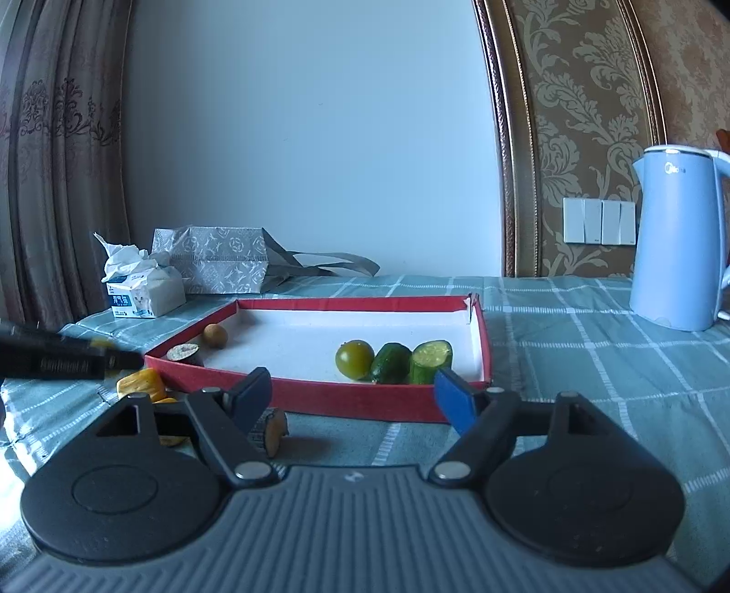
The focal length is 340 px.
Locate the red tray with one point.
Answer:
(319, 397)

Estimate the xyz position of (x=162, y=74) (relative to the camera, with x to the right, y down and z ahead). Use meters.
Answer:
(-0.676, -0.769, 0.890)

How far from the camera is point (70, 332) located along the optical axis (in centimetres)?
45.6

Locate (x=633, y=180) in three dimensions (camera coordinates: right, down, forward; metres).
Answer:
(0.575, -0.223, 0.487)

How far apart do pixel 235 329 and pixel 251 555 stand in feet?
1.371

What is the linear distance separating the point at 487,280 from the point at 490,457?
545 millimetres

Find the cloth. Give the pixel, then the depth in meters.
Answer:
(570, 365), 0.265 meters

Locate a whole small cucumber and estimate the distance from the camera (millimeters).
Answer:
[390,362], 270 millimeters

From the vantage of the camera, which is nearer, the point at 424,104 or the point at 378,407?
the point at 378,407

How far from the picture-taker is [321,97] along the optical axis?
0.750m

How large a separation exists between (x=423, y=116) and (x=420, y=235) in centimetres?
27.7

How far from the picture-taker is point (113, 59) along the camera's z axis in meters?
0.852

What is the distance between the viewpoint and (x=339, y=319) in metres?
0.417

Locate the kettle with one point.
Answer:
[675,241]

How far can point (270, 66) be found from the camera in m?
0.768

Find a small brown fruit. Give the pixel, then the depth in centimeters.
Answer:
[214,335], 37.0 centimeters

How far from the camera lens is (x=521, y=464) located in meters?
0.054

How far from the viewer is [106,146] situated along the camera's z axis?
953 mm

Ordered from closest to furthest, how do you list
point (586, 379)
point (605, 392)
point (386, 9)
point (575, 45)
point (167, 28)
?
point (605, 392), point (586, 379), point (575, 45), point (386, 9), point (167, 28)

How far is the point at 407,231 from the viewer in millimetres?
769

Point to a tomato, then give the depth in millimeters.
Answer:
(355, 360), 283 millimeters

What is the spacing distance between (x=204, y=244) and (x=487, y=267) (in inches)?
23.51

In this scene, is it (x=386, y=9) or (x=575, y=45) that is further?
(x=386, y=9)
